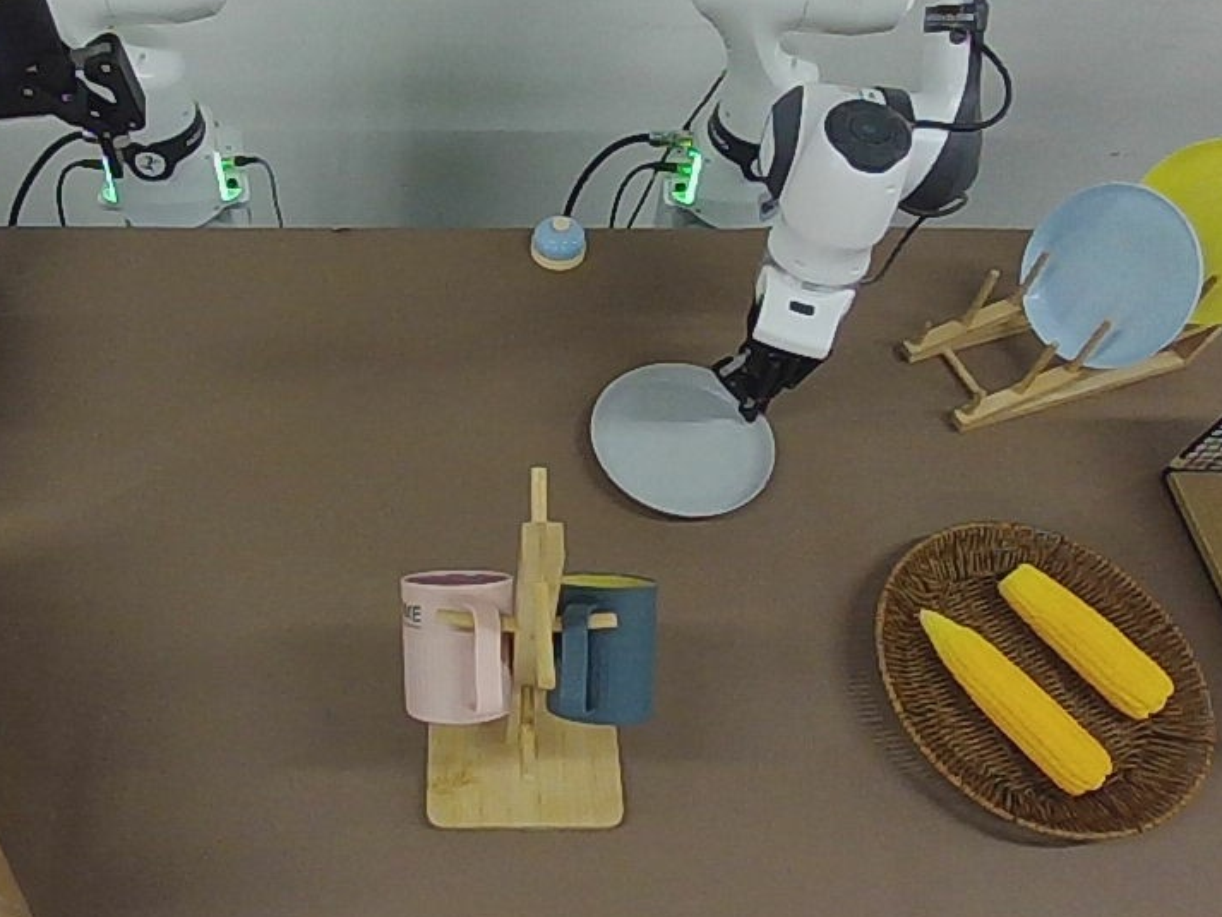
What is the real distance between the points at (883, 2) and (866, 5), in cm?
1.8
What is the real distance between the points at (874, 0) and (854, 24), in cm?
3.2
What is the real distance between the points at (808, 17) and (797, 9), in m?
0.017
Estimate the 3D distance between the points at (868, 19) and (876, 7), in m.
0.016
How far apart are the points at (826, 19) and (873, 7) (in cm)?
4.9
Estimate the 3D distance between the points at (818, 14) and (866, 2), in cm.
5.0
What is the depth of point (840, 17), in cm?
116.5
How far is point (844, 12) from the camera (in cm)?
115.9
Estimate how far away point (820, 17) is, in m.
1.170
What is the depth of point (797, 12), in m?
1.173
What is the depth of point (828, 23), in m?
1.174
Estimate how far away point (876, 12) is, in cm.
115.6
